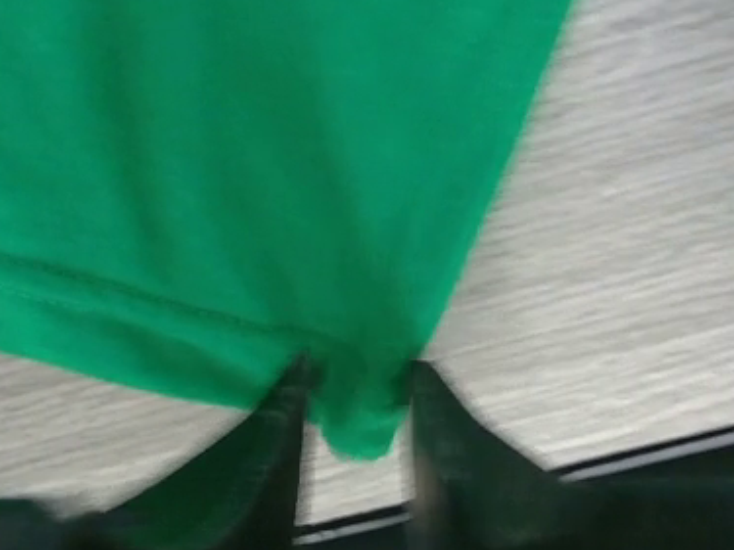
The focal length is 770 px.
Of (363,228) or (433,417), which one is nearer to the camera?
(433,417)

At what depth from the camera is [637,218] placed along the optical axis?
140mm

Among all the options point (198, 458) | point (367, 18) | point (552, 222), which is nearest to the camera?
point (198, 458)

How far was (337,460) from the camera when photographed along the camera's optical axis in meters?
0.17

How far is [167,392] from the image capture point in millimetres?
151

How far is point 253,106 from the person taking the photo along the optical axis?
122mm

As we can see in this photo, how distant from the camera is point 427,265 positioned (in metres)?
0.14

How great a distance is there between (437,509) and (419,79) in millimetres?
65

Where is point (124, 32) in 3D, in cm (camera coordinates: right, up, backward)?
(-3.6, 3.6, -11.5)

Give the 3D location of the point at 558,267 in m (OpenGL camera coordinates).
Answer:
(0.036, 0.001, -0.144)

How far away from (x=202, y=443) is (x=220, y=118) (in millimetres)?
74

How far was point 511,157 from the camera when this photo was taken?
0.13 m

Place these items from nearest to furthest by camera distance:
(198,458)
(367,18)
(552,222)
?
(198,458)
(367,18)
(552,222)

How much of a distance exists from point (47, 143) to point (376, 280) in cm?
6.0

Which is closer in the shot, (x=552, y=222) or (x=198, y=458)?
(x=198, y=458)

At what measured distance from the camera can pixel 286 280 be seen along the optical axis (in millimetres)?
139

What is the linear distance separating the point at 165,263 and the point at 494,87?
0.209ft

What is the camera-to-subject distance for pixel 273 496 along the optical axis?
0.10 meters

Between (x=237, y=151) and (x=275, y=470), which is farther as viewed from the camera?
(x=237, y=151)

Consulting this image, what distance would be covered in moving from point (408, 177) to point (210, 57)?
37mm

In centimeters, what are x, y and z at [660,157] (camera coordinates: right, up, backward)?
(5.1, 2.1, -13.4)

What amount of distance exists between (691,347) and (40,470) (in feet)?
0.46

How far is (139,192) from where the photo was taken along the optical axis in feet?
0.42
